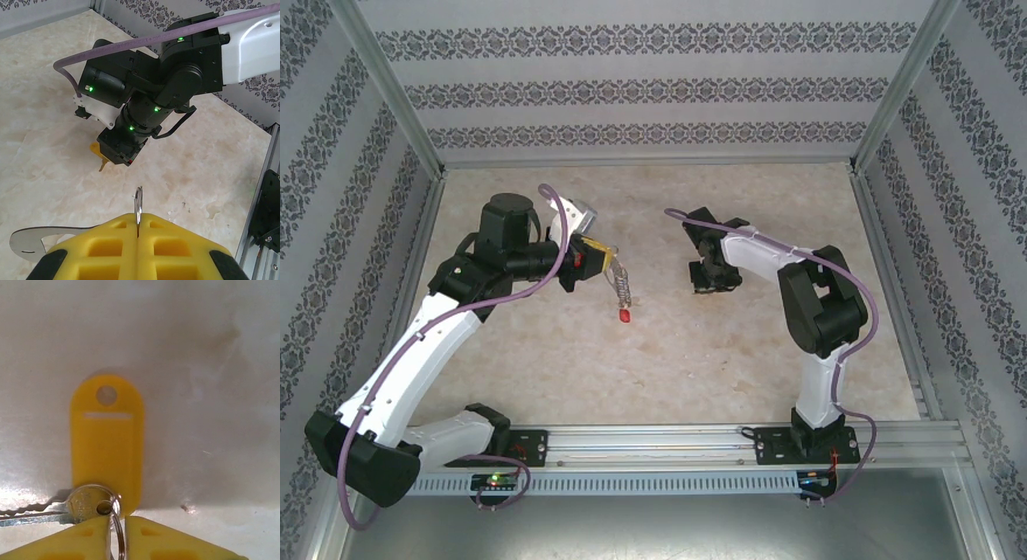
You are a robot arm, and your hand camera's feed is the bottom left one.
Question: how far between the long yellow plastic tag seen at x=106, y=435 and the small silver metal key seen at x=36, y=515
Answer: About 3.8cm.

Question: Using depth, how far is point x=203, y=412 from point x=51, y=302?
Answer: About 5.4cm.

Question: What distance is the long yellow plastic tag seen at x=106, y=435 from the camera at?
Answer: About 9.2cm.

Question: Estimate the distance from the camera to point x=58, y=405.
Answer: About 8.9cm.

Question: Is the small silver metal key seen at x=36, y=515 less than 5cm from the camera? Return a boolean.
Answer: False

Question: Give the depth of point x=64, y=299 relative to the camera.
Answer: About 8.0cm.

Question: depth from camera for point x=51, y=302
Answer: About 8.0cm.

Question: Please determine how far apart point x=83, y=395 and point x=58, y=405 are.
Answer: About 0.8cm.

